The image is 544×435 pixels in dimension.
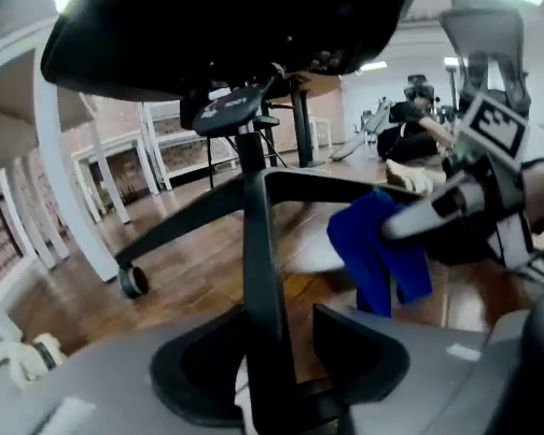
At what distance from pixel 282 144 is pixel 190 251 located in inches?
145.53

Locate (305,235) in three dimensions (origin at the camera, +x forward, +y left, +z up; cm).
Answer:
(38.1, -8.0, -4.2)

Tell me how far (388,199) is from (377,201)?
1.3 centimetres

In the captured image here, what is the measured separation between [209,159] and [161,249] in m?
0.791

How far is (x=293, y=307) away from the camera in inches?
8.36

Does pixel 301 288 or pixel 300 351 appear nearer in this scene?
pixel 300 351

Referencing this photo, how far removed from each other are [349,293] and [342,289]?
14 mm

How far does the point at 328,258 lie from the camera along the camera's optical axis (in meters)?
0.291

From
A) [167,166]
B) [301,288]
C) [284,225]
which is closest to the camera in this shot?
[301,288]

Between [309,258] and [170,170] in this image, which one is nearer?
[309,258]

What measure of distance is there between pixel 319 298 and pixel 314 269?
2.50 inches

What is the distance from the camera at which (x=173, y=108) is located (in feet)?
5.795

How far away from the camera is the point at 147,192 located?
6.585ft

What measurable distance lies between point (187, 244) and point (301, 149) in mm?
1189

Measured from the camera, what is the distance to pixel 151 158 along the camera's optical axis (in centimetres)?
189.0

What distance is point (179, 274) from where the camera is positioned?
327 mm

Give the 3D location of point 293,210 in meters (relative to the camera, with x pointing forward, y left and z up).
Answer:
(0.529, -0.070, 0.023)

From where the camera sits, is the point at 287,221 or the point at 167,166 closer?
the point at 287,221

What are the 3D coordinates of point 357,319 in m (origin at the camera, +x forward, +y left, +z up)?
(0.063, -0.040, -0.048)

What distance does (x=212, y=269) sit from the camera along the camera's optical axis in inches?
12.75

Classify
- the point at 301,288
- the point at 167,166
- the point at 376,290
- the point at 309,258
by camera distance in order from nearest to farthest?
the point at 376,290
the point at 301,288
the point at 309,258
the point at 167,166

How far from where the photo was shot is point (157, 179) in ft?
6.536

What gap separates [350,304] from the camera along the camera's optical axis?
19.4 centimetres
